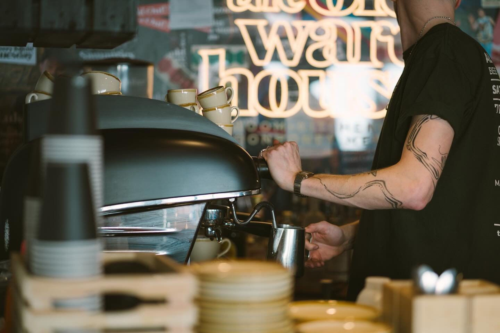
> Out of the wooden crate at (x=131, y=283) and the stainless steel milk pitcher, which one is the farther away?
the stainless steel milk pitcher
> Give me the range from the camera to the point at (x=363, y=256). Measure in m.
2.08 meters
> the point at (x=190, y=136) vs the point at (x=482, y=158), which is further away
the point at (x=482, y=158)
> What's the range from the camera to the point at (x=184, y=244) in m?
1.69 meters
